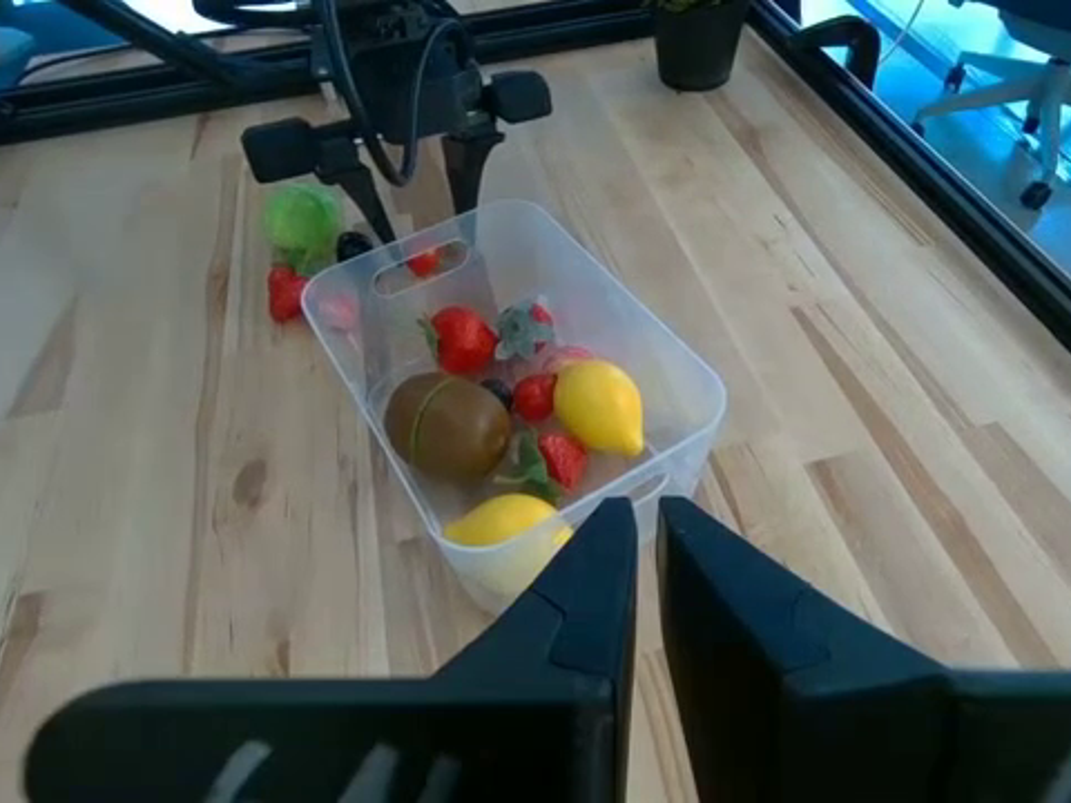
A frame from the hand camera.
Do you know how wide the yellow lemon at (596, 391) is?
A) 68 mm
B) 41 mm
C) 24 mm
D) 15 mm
B)
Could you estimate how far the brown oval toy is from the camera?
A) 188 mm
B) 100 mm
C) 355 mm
C)
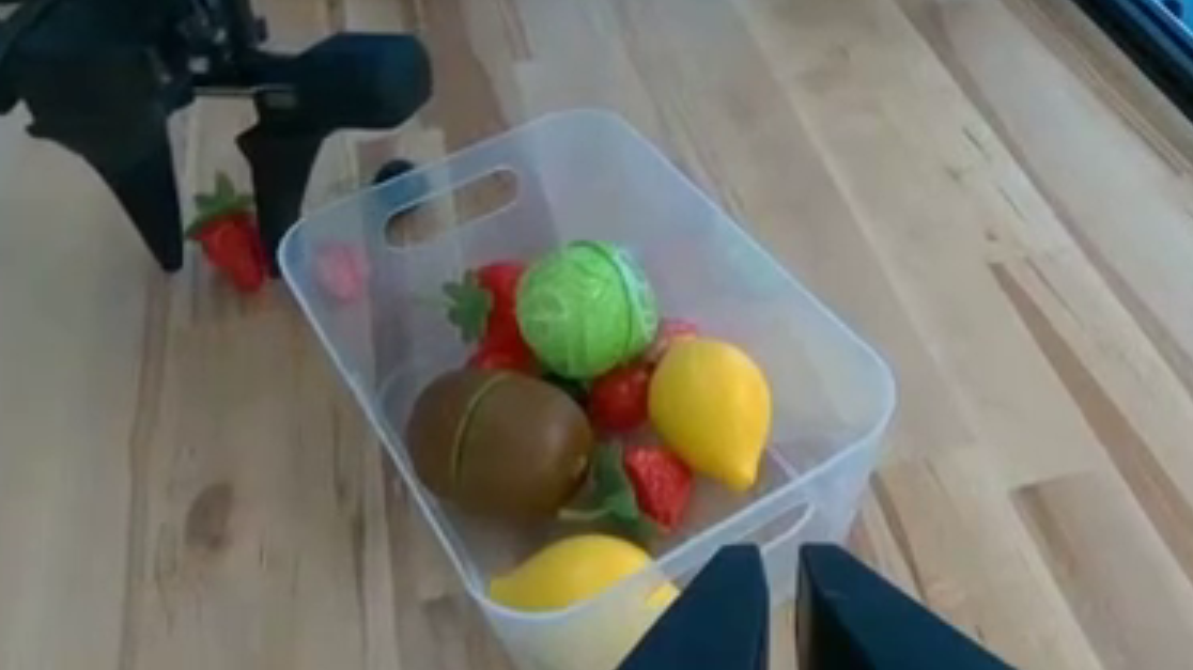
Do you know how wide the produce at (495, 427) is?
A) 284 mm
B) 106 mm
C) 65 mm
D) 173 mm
C)
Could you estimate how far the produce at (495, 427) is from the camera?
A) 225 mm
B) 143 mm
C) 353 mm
C)
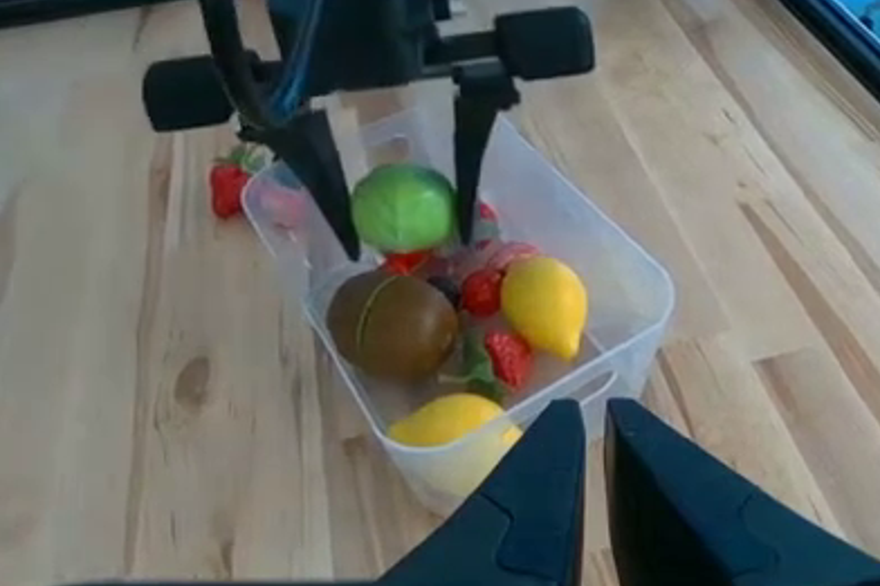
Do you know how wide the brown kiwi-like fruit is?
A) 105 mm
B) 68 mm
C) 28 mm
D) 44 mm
B)
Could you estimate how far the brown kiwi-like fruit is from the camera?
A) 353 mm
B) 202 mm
A)
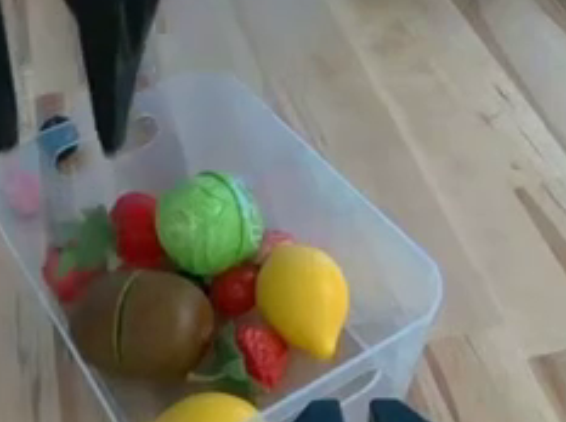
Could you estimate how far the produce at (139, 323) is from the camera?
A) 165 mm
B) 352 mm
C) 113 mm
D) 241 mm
B)
